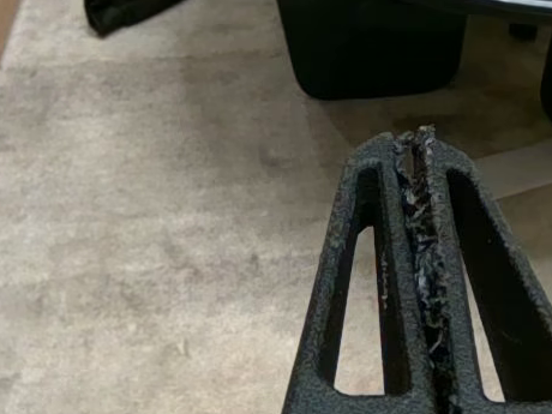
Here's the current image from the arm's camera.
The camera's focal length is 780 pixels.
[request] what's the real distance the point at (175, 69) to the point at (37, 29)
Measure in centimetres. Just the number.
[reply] 26.3
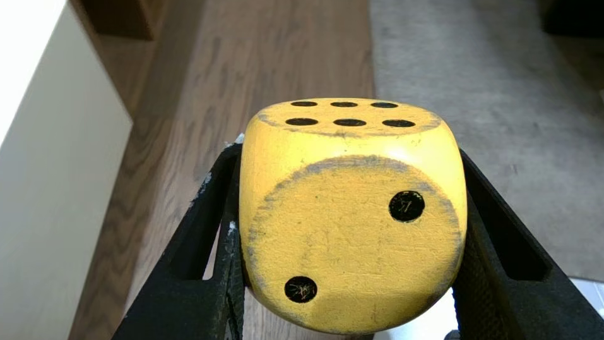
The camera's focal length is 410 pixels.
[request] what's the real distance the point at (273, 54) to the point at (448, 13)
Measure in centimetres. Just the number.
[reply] 48.4
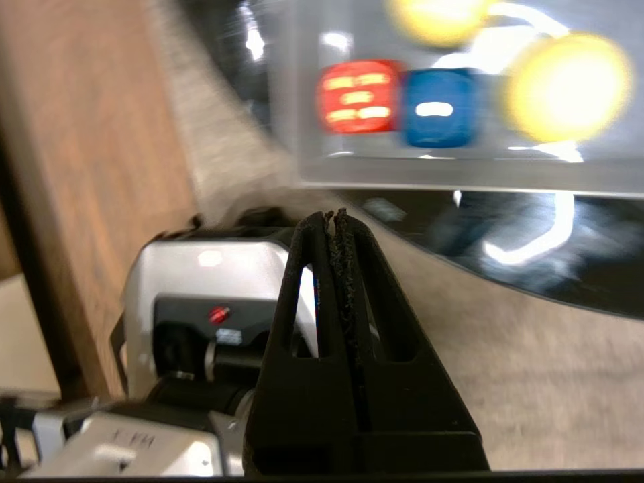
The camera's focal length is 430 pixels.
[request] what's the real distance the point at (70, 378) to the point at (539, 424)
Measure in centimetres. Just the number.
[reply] 118.6
